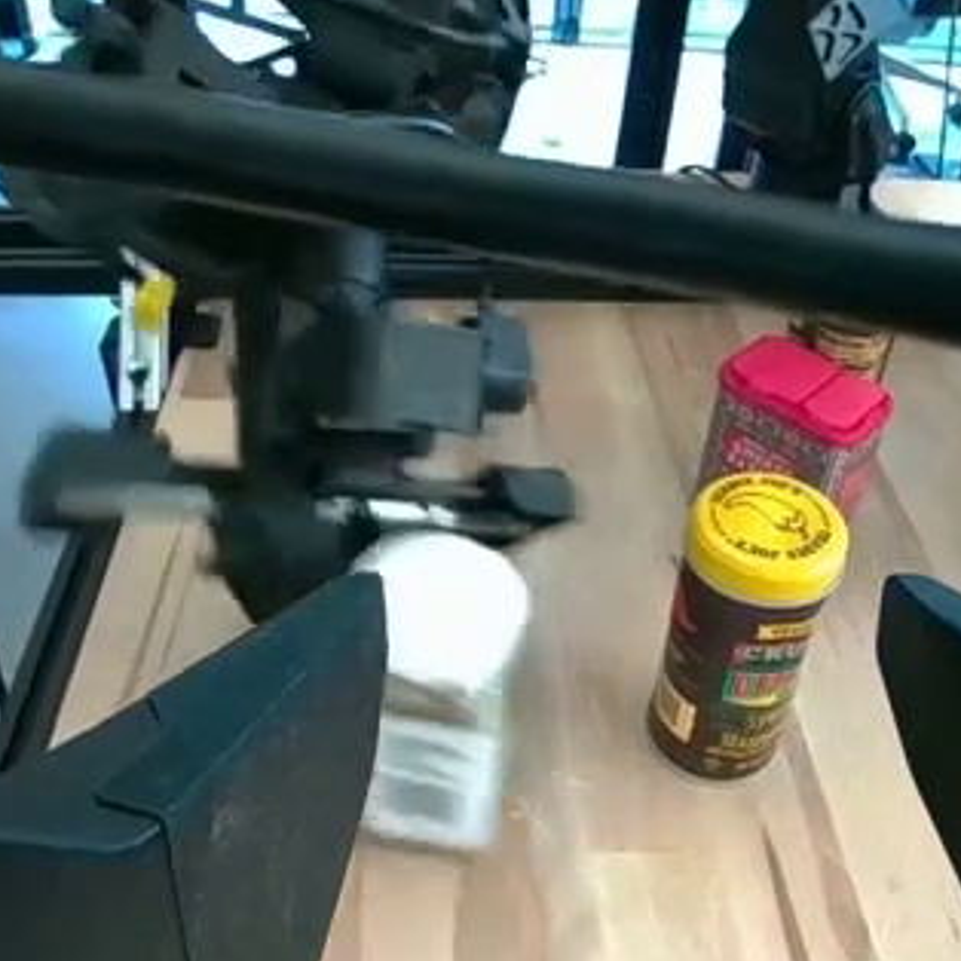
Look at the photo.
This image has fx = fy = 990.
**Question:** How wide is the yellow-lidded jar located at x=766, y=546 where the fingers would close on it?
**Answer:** approx. 1.7in

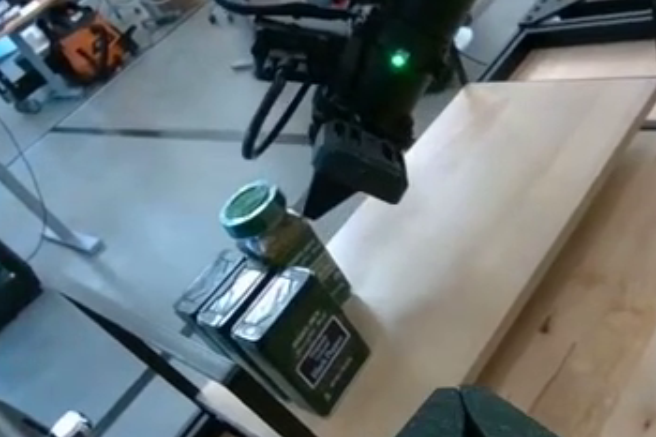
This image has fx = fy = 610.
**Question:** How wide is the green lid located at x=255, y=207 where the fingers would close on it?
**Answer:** approx. 1.7in

